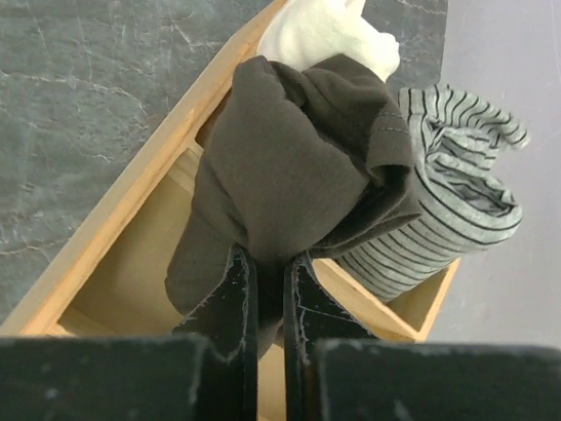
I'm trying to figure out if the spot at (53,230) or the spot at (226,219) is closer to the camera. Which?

The spot at (226,219)

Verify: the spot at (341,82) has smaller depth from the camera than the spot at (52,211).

Yes

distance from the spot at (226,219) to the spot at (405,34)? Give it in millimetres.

229 mm

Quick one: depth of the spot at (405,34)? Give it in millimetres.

298 mm

